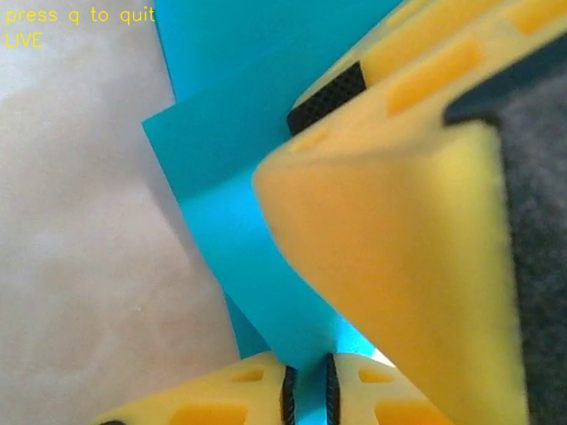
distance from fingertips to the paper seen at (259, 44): 6.4 centimeters
